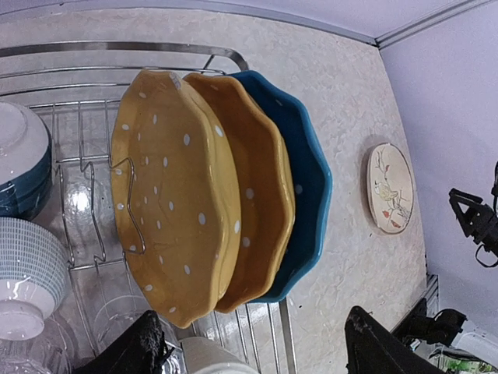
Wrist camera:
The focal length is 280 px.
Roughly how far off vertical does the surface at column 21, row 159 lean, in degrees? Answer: roughly 58 degrees
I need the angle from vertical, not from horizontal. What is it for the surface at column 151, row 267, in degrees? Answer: roughly 13 degrees
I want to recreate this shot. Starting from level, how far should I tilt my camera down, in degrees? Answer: roughly 58 degrees
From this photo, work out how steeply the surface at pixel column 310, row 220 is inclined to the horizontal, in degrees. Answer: roughly 72 degrees
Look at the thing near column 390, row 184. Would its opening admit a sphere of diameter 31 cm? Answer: no
